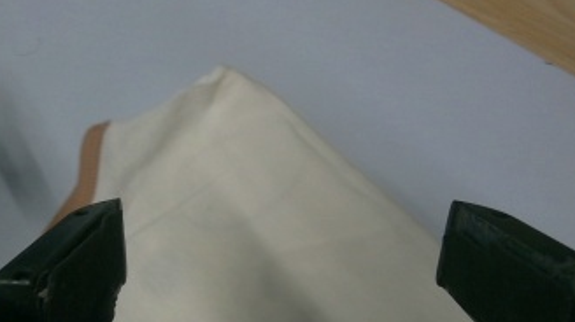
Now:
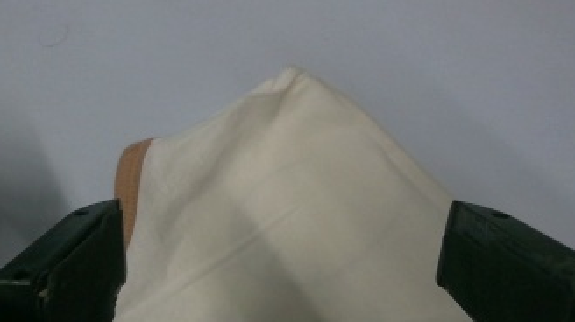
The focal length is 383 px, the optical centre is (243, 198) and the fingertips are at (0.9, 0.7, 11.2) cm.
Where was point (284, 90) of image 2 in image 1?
[217, 82]
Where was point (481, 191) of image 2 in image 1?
[380, 167]
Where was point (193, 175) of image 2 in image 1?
[144, 148]
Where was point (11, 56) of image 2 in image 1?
out of view
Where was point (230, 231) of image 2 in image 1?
[174, 190]
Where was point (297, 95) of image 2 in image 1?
[227, 86]
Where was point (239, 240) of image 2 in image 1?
[181, 196]
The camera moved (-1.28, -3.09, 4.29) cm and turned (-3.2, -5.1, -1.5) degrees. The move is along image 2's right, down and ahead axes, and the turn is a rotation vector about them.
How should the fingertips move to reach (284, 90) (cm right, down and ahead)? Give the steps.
Same point in image 1: (217, 82)
Lens distortion: small
With the camera's turn undone = (217, 82) rotated by (3.2, 5.1, 1.5) degrees = (254, 58)
Parallax in y = 58 − 90 = -32 px
Pixels from centre = 58 − 198 = -140 px
Depth = (focal length × move down − pixels from centre × move ahead) ÷ parallax = (383 × (-3.09) − (-140) × 4.29) ÷ (-32) = (-1183.47 − (-600.6)) ÷ (-32) = -582.87 ÷ (-32) = 18.2 cm
Right of the camera = (x − centre x) × depth ÷ focal length = (284 − 243) × 18.2 ÷ 383 = 1.9 cm
Down from the camera = (y − centre y) × depth ÷ focal length = (90 − 198) × 18.2 ÷ 383 = -5.1 cm
From the fingertips = (right, down, depth) − fingertips = (1.9, -5.1, 18.2) − (0.9, 0.7, 11.2) = (1.0, -5.8, 7.0) cm
Is that point where the fingertips would close? no
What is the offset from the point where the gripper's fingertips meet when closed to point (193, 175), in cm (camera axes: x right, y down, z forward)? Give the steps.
Same point in image 1: (144, 148)
Lens distortion: small
With the camera's turn undone = (144, 148) rotated by (3.2, 5.1, 1.5) degrees = (181, 125)
Parallax in y = 125 − 175 = -50 px
Pixels from centre = 125 − 198 = -73 px
Depth = (focal length × move down − pixels from centre × move ahead) ÷ parallax = (383 × (-3.09) − (-73) × 4.29) ÷ (-50) = (-1183.47 − (-313.17)) ÷ (-50) = -870.3 ÷ (-50) = 17.4 cm
Right of the camera = (x − centre x) × depth ÷ focal length = (193 − 243) × 17.4 ÷ 383 = -2.3 cm
Down from the camera = (y − centre y) × depth ÷ focal length = (175 − 198) × 17.4 ÷ 383 = -1.0 cm
From the fingertips = (right, down, depth) − fingertips = (-2.3, -1.0, 17.4) − (0.9, 0.7, 11.2) = (-3.2, -1.7, 6.2) cm
Is that point where the fingertips would close? no
